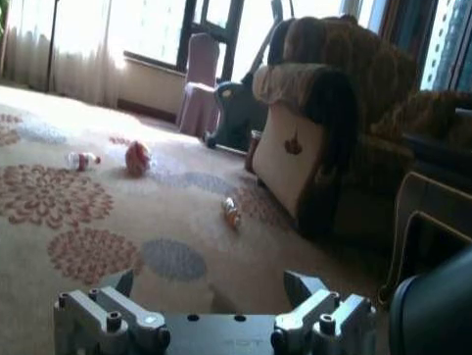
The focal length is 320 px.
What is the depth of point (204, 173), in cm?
227.7
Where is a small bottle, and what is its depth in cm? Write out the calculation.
Location: (78, 162)
Endpoints: (67, 161), (100, 161)
Size in the image = 100 - 67 = 33 px
Physical size ~ 18.2 cm
Depth = focal length * physical size / size in the image = 320 * 18.2 / 33 = 176.5 cm
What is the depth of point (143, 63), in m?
3.90
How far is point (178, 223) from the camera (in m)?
1.42
